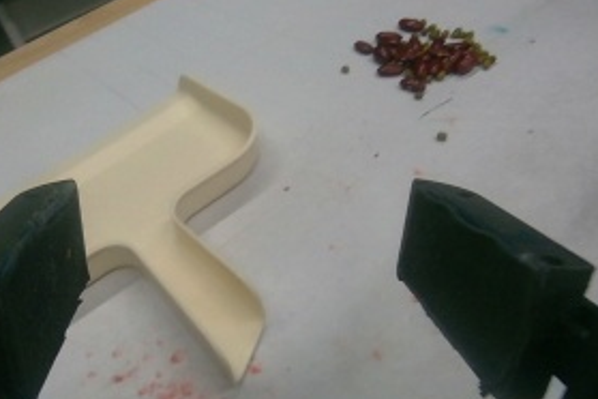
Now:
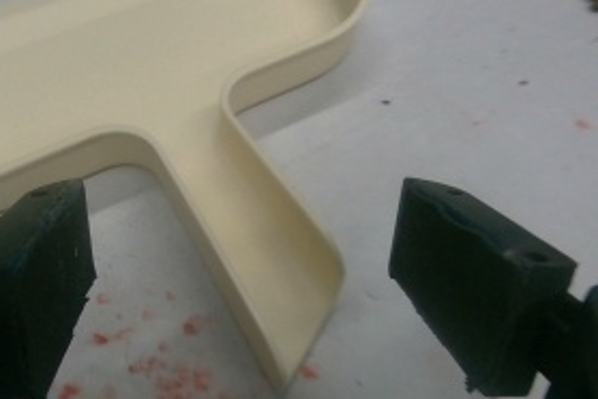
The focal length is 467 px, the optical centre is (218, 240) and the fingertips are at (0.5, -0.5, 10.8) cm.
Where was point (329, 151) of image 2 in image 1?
[252, 228]
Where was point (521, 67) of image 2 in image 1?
[374, 145]
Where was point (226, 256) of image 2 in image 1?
[187, 308]
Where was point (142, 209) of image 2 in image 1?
[134, 293]
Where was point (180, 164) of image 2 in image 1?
[153, 259]
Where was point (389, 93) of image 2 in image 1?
[288, 182]
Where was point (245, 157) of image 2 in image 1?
[195, 245]
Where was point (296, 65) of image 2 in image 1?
[219, 179]
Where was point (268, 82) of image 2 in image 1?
[203, 194]
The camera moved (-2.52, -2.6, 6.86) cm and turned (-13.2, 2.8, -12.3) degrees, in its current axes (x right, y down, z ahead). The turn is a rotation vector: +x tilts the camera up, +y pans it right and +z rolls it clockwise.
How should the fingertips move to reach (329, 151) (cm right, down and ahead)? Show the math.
In image 1: (252, 228)
Lens distortion: small
With the camera's turn undone = (252, 228) rotated by (13.2, -2.8, 12.3) degrees = (244, 124)
Parallax in x = 244 - 329 = -85 px
Pixels from centre = 244 - 218 = 26 px
Depth = (focal length * move right - pixels from centre * move ahead) / parallax = (467 * (-2.52) - 26 * 6.86) / (-85) = (-1176.84 - 178.36) / (-85) = -1355.2 / (-85) = 15.9 cm
Right of the camera = (x - centre x) * depth / focal length = (329 - 218) * 15.9 / 467 = 3.8 cm
Down from the camera = (y - centre y) * depth / focal length = (151 - 240) * 15.9 / 467 = -3.0 cm
Offset = (right, down, depth) - fingertips = (3.8, -3.0, 15.9) - (0.5, -0.5, 10.8) = (3.3, -2.5, 5.1) cm
Would closing now pinch that exact spot? no
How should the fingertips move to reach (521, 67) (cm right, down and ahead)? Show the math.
In image 1: (374, 145)
Lens distortion: small
With the camera's turn undone = (374, 145) rotated by (13.2, -2.8, 12.3) degrees = (388, 65)
Parallax in x = 388 - 521 = -133 px
Pixels from centre = 388 - 218 = 170 px
Depth = (focal length * move right - pixels from centre * move ahead) / parallax = (467 * (-2.52) - 170 * 6.86) / (-133) = (-1176.84 - 1166.2) / (-133) = -2343.04 / (-133) = 17.6 cm
Right of the camera = (x - centre x) * depth / focal length = (521 - 218) * 17.6 / 467 = 11.4 cm
Down from the camera = (y - centre y) * depth / focal length = (67 - 240) * 17.6 / 467 = -6.5 cm
Offset = (right, down, depth) - fingertips = (11.4, -6.5, 17.6) - (0.5, -0.5, 10.8) = (10.9, -6.0, 6.8) cm
Would closing now pinch that exact spot? no
